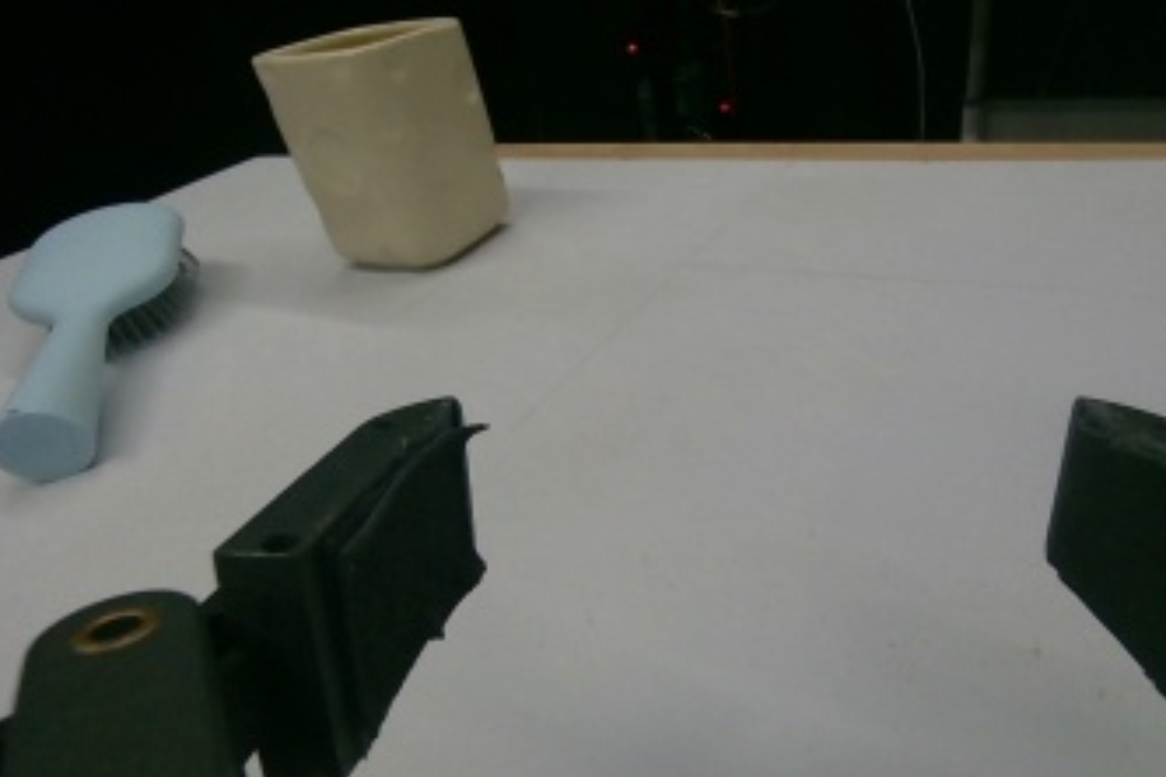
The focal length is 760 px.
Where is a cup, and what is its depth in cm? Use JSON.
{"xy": [372, 85], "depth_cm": 34.1}
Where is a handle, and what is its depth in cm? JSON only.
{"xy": [43, 428], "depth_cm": 26.8}
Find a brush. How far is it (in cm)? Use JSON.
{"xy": [103, 278], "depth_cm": 35.3}
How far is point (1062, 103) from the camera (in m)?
1.464
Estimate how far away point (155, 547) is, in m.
0.240
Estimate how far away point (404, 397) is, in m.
0.296
